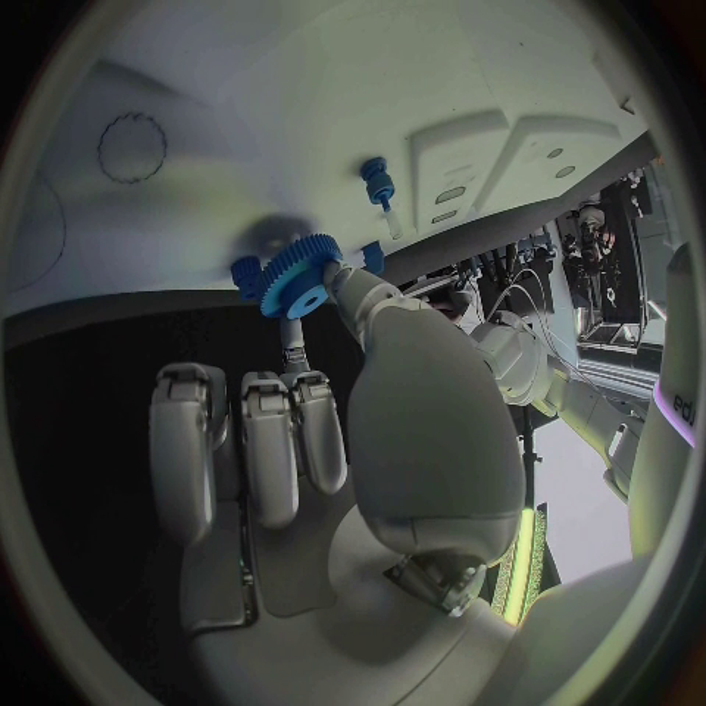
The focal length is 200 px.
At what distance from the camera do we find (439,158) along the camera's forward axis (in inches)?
3.01

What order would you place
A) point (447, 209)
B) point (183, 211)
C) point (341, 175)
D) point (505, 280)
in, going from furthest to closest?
point (505, 280) → point (447, 209) → point (341, 175) → point (183, 211)

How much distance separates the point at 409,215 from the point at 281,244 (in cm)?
10.6

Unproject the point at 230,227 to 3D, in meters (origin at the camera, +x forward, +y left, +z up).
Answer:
(0.088, 0.063, 0.054)

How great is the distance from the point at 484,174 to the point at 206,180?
0.158 m

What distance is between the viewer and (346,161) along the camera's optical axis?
7.8cm

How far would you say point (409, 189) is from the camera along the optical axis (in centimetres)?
11.2

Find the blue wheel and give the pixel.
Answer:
(299,275)

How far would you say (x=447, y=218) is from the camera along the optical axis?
15.7cm

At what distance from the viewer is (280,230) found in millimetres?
114

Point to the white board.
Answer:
[177,90]

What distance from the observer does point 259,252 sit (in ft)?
0.417

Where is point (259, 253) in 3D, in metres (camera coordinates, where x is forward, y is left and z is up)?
(0.129, 0.063, 0.057)

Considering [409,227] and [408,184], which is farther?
[409,227]

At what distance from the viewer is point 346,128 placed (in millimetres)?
60

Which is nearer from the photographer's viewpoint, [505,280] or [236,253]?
[236,253]

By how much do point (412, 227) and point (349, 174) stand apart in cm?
10.8

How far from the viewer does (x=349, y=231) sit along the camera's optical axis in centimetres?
15.1
